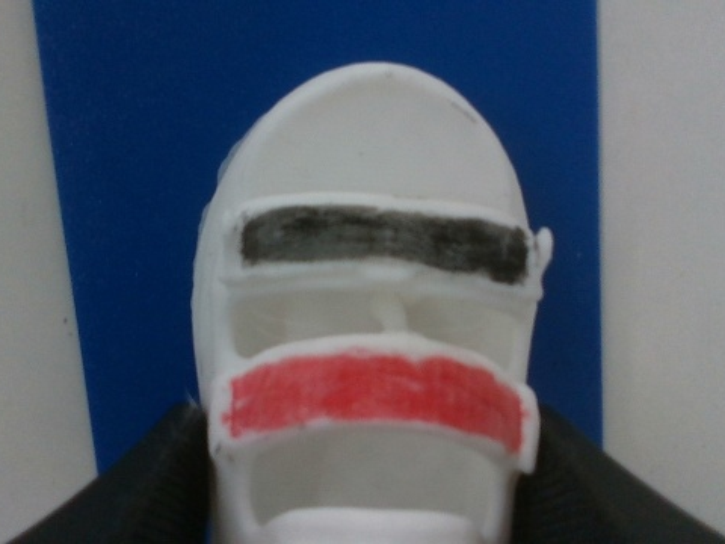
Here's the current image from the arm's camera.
What's the distance from my viewpoint to the shoe at pixel column 372, row 319?
Answer: 0.092 m.
how far between the shoe at pixel column 372, row 319 and the point at column 396, row 443
Answer: 0.016 m.
Camera-to-point at column 648, row 86 range?
Answer: 0.135 m.
Can you tell me which is farther away, the point at column 23, row 76 or the point at column 626, row 346?
Answer: The point at column 626, row 346.
Need depth of the point at column 589, row 340 from the camera.
Answer: 0.140 m.
Can you tell how far the point at column 597, row 395 is from the camera?
Answer: 0.142 m.
